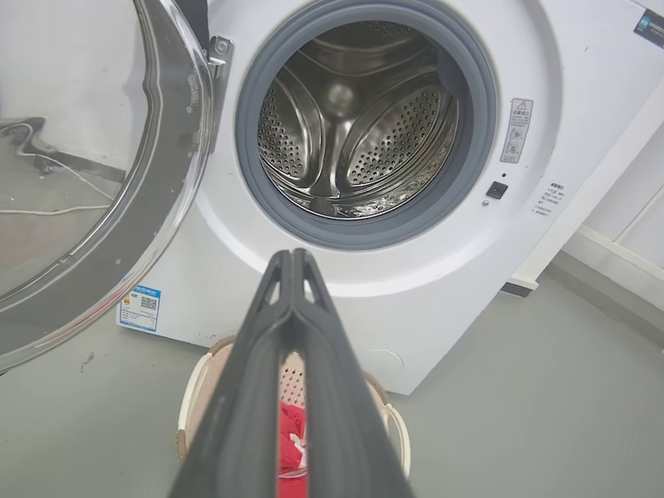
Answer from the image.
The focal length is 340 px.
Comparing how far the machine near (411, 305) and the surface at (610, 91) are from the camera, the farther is the machine near (411, 305).
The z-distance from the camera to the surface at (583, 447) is 84.4 cm.
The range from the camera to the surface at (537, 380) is 99.8 cm.
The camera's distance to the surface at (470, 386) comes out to 87.9 cm.
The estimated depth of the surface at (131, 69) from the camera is 25.3 cm.
